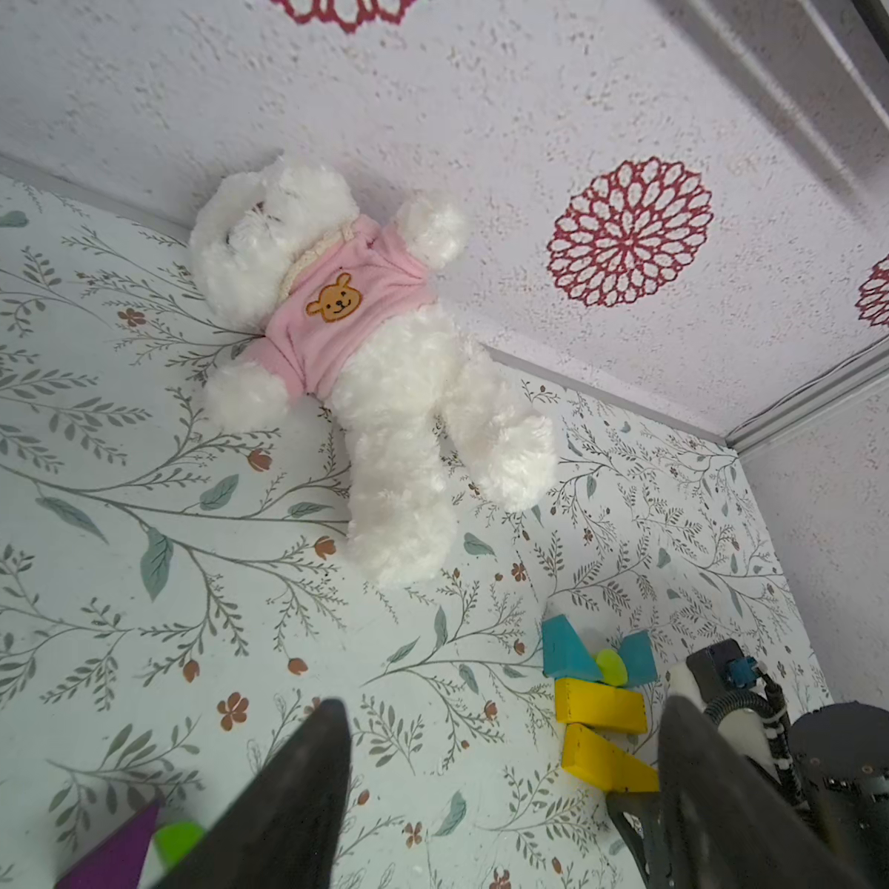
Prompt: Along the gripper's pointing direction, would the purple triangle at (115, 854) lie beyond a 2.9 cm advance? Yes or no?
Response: yes

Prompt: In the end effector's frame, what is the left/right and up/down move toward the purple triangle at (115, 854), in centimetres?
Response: Move the gripper 16.9 cm left and 15.6 cm down.

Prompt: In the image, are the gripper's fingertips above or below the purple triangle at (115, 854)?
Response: In the image, the gripper's fingertips are above the purple triangle at (115, 854).

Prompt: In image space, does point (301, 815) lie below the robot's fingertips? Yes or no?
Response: Yes.

